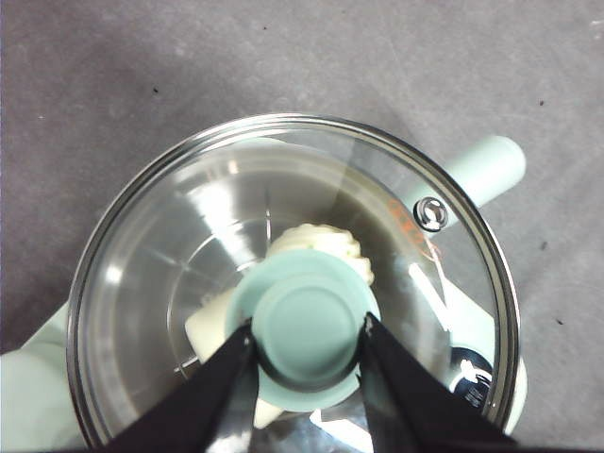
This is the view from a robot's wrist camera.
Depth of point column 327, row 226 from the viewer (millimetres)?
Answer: About 192 millimetres
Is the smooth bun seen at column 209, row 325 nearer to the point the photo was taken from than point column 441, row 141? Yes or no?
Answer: Yes
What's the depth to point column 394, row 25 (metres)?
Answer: About 0.371 metres
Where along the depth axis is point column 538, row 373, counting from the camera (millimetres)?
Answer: About 338 millimetres
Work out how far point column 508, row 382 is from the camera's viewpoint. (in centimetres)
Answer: About 14.8 centimetres
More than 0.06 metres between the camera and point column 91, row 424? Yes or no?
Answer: Yes
